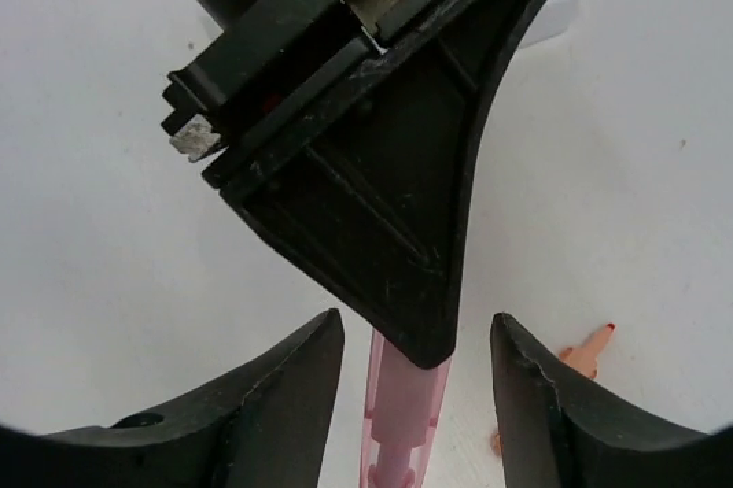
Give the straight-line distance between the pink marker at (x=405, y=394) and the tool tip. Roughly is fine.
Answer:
It's 3 centimeters.
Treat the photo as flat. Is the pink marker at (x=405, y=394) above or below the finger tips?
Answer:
In the photo, the pink marker at (x=405, y=394) is below the finger tips.
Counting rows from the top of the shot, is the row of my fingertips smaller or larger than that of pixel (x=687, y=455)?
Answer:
The row number is smaller for the fingertips.
